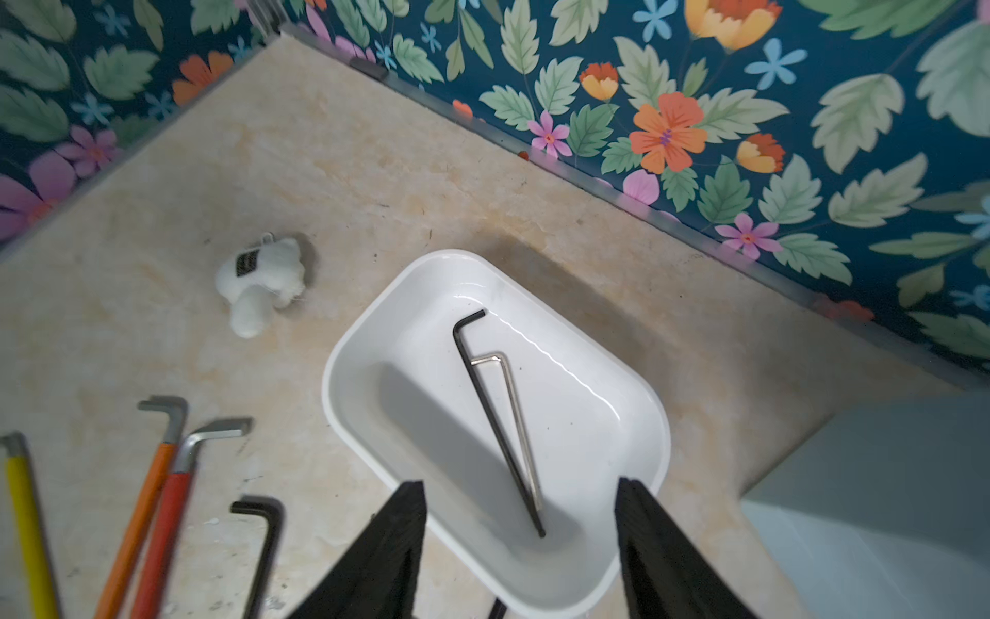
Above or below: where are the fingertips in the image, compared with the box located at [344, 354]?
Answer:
below
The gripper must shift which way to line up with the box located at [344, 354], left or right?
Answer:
left
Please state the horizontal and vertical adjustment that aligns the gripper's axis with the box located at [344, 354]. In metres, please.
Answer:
0.121 left, then 0.061 down
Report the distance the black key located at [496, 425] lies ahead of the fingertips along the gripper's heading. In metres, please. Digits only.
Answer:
0.158
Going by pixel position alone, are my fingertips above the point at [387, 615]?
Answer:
yes
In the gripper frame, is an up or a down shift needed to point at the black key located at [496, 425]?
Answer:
down
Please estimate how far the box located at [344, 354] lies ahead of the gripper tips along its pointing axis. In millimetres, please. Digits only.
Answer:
155
